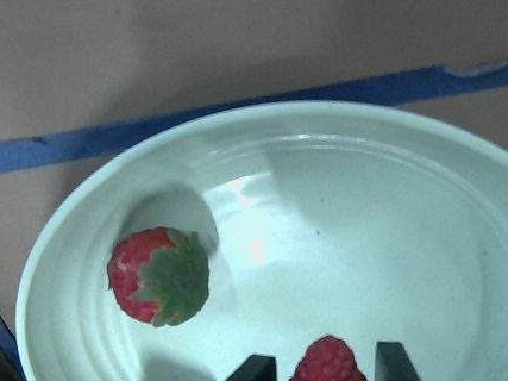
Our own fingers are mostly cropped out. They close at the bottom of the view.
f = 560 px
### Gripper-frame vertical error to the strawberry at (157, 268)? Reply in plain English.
In the end effector's frame, the vertical correction needed to align with the strawberry at (157, 268) is 3 cm up.

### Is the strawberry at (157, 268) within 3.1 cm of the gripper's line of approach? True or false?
false

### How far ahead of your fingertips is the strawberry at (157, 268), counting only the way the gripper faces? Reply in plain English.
The strawberry at (157, 268) lies ahead of the gripper tips, along the gripper axis, by 1 cm.

